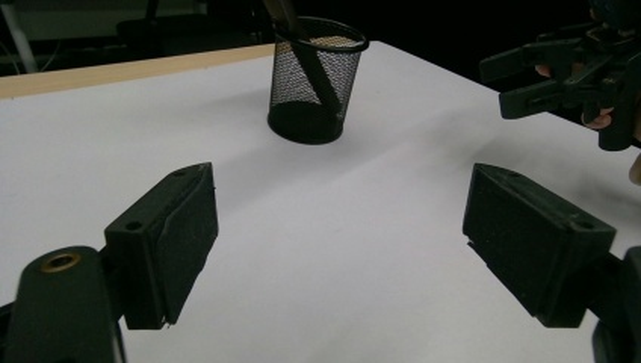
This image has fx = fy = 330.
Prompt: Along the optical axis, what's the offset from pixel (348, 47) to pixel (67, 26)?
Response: With pixel (348, 47) set to zero depth, pixel (67, 26) sits at 102.5 cm.

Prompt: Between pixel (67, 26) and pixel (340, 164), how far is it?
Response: The straight-line distance between pixel (340, 164) and pixel (67, 26) is 154.6 cm.

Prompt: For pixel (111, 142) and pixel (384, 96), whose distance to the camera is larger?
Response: In terms of distance to the camera, between pixel (111, 142) and pixel (384, 96) the larger belongs to pixel (384, 96).

